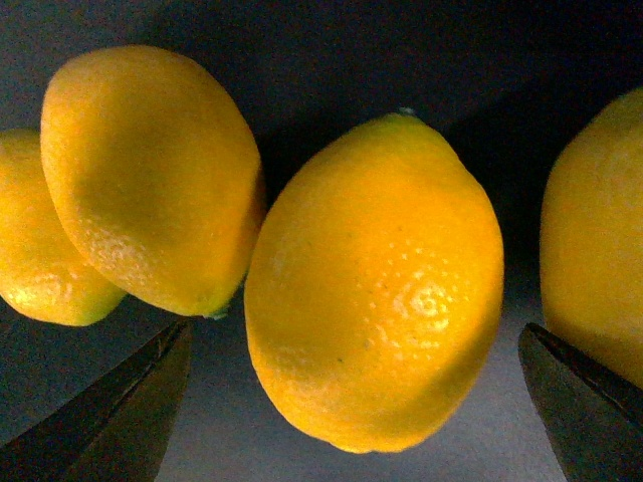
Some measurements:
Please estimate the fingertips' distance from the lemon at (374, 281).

2.6 centimeters

